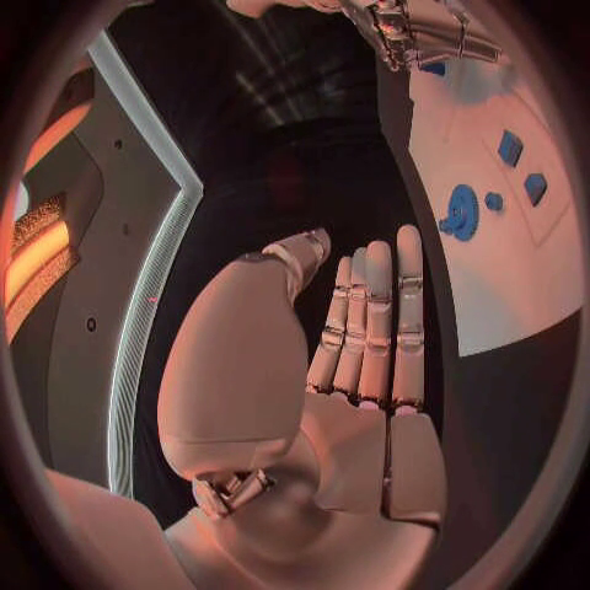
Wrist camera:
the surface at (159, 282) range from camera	1110 millimetres
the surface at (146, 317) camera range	1008 millimetres
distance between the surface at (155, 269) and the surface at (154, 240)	208 millimetres
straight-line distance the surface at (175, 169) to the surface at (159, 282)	902 millimetres
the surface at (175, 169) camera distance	1193 millimetres
